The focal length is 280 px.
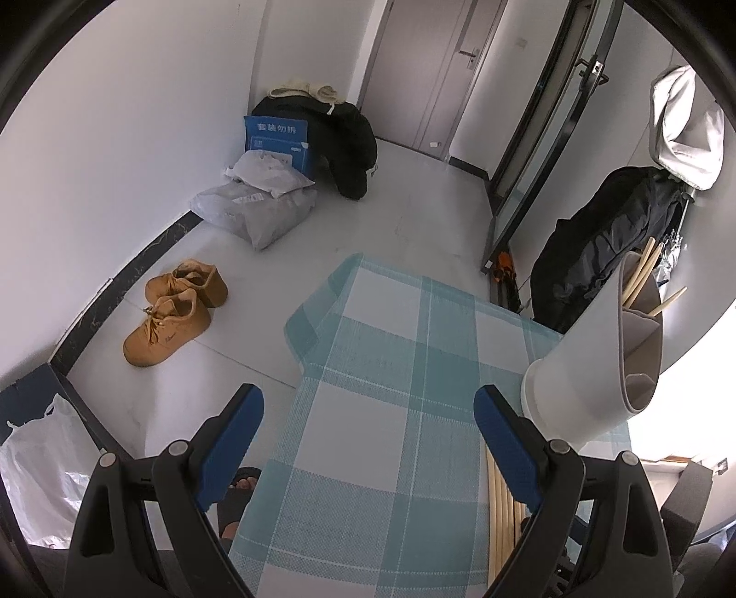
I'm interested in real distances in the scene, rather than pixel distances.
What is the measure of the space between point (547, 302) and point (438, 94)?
208.4cm

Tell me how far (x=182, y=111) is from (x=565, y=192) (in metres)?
1.30

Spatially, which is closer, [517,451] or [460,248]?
[517,451]

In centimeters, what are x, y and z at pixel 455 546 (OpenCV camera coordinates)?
(6.5, 17.3, 15.1)

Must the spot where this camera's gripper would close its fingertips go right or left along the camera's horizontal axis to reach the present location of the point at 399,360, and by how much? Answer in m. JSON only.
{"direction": "right", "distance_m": 0.028}

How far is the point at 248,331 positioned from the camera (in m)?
0.70

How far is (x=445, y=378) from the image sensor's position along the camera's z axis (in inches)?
9.82

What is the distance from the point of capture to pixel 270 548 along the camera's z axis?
4.98 inches

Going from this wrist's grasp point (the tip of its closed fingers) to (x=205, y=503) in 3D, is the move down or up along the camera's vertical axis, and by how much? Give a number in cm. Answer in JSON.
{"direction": "down", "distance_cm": 1.7}

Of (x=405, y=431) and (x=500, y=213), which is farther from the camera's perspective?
(x=500, y=213)

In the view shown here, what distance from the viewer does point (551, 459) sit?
0.06m

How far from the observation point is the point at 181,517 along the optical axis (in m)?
0.04

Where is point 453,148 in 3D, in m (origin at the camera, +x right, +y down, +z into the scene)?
(0.724, -1.386, 2.022)

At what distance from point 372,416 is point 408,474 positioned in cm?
5.4

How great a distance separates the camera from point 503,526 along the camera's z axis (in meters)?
0.16

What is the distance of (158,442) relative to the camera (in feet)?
1.49

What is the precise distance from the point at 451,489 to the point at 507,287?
1.01 meters

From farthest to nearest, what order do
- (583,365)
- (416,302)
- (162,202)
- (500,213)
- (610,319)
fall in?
1. (500,213)
2. (162,202)
3. (416,302)
4. (583,365)
5. (610,319)

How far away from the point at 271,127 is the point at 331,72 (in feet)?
3.20

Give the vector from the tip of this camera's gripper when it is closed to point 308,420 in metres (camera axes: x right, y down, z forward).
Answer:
(-0.042, 0.043, 0.062)

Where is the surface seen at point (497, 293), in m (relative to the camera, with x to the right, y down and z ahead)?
(0.508, -0.078, 1.030)

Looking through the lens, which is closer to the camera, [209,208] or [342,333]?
[342,333]

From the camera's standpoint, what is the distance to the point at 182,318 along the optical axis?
0.57 metres

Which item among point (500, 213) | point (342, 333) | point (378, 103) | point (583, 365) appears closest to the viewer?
point (583, 365)

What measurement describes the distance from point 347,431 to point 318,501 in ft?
0.19

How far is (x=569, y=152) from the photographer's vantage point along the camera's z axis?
713 millimetres

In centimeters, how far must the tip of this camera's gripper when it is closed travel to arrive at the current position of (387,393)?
10.0
